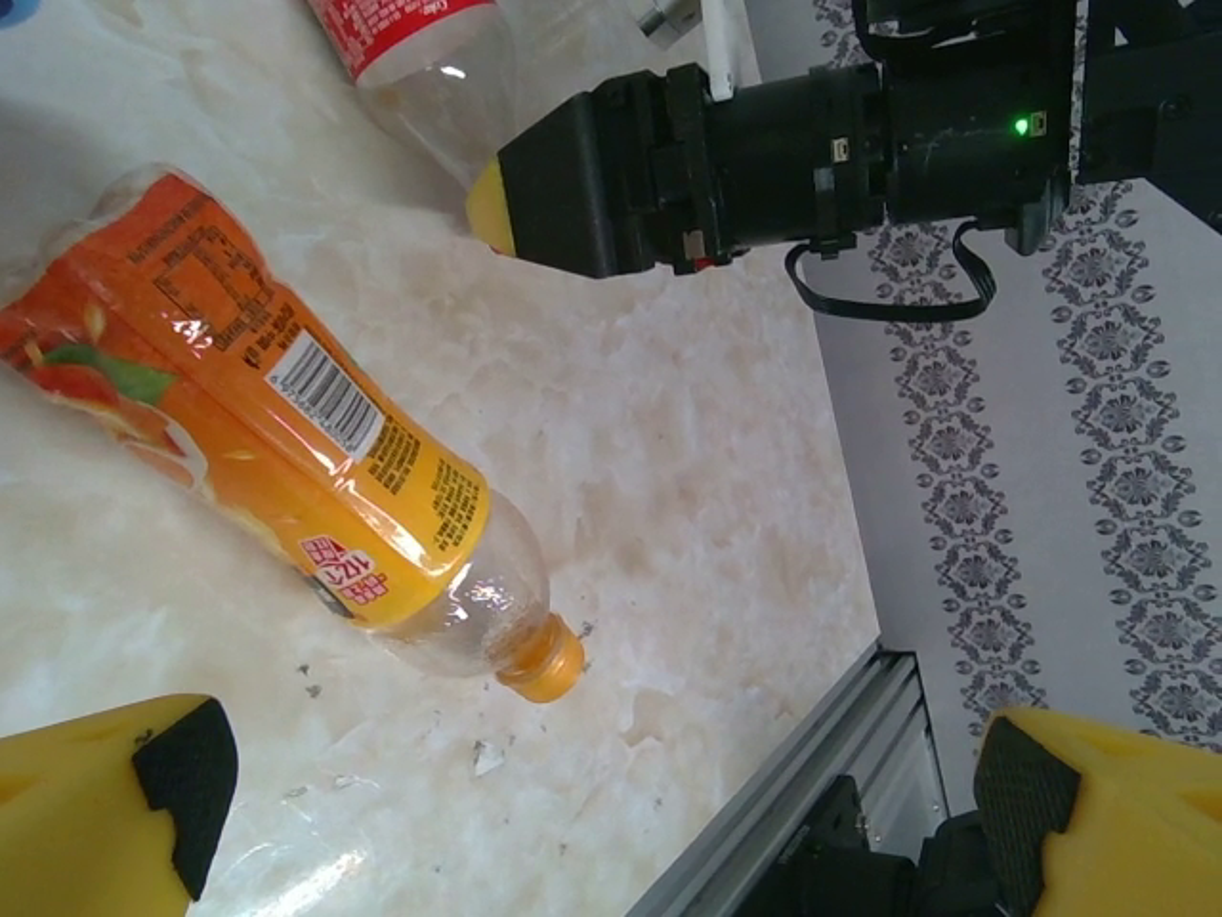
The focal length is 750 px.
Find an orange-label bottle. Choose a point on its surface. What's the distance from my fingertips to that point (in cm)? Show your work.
Where the fingertips would meet: at (604, 739), depth ≈ 9.4 cm
Orange-label bottle: at (289, 440), depth ≈ 18.7 cm
Ahead = object depth − fingertip depth = 18.7 − 9.4 = 9.3 cm
Right of the fingertips ≈ -7.8 cm
Down from the fingertips ≈ -4.0 cm
Straight-line distance = √(ahead² + right² + down²) = √(9.3² + (-7.8)² + (-4.0)²) = 12.8 cm
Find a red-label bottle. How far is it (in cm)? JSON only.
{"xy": [411, 46], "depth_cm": 25.7}
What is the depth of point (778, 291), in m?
0.60
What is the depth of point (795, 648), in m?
0.52
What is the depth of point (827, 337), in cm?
72.5
